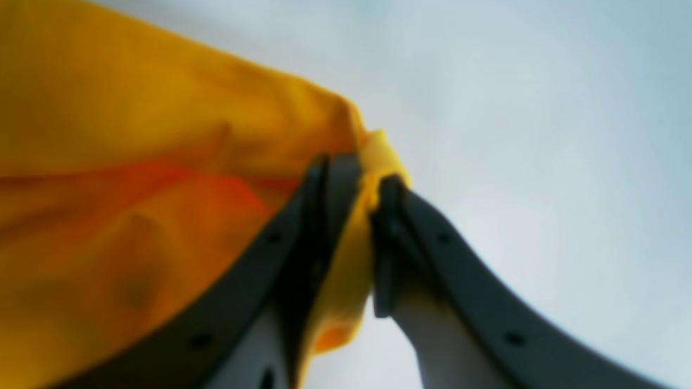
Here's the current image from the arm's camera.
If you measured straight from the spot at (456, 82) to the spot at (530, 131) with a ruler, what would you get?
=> 5 centimetres.
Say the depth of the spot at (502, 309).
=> 6 centimetres.
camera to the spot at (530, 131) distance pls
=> 20 centimetres.
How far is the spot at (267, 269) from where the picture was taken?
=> 7 centimetres.
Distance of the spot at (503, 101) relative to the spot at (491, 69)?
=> 2 centimetres.
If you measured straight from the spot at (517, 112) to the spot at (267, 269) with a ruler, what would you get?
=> 18 centimetres.
